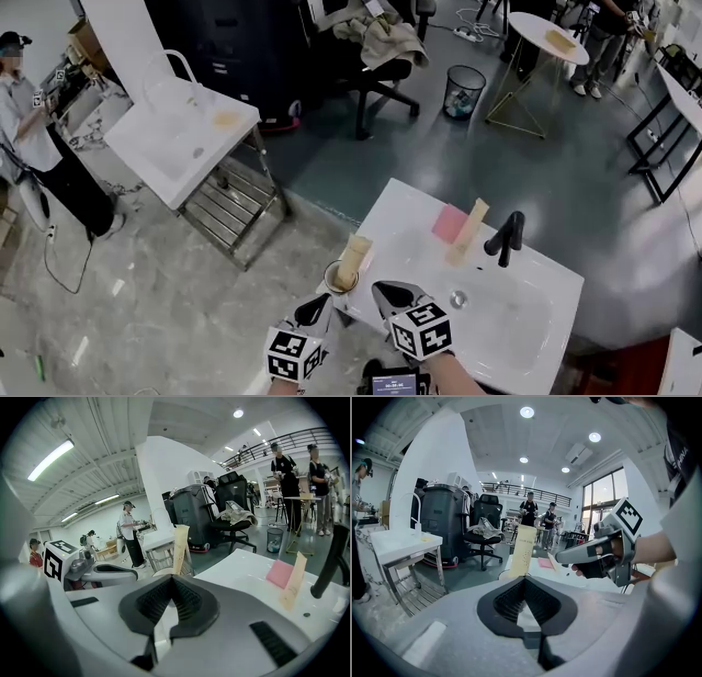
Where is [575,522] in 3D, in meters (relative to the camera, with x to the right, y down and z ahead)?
(3.651, -0.969, 5.584)

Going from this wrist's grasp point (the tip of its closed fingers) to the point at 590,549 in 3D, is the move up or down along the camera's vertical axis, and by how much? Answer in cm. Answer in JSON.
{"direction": "up", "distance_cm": 3.0}

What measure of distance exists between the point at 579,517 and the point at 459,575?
22.120ft

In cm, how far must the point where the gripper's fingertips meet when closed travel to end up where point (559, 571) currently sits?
38.4

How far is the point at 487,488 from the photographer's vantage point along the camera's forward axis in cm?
581.3

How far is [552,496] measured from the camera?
5942 mm

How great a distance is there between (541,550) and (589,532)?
385.5 cm

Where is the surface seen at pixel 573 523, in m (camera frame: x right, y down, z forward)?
(3.576, -0.941, 5.696)

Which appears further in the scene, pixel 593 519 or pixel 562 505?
pixel 562 505

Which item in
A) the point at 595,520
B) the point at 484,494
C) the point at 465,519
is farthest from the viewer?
the point at 595,520

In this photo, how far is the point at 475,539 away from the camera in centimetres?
93.6

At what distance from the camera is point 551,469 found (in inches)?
198.71

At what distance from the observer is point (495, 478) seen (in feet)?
18.496

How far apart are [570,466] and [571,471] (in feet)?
1.590

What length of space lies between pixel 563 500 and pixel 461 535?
7.001 m

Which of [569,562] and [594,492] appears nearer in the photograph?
[569,562]

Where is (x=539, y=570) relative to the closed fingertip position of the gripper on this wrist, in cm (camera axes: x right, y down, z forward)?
(5.9, 12.3, 29.1)

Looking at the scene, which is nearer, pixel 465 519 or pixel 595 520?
pixel 465 519

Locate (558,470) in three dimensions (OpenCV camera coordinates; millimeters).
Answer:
(2450, -4917, 5000)

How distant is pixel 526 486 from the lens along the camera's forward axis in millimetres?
5985

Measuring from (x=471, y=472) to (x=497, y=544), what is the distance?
9.811 ft

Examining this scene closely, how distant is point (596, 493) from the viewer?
3904 mm

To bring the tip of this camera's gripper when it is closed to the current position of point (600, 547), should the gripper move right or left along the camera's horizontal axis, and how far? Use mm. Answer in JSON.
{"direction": "right", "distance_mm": 124}

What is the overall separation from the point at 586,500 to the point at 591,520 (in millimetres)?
1735

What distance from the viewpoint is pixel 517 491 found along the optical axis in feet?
19.139

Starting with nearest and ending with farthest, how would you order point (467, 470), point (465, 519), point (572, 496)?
point (465, 519) < point (467, 470) < point (572, 496)

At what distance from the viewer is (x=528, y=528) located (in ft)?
0.692
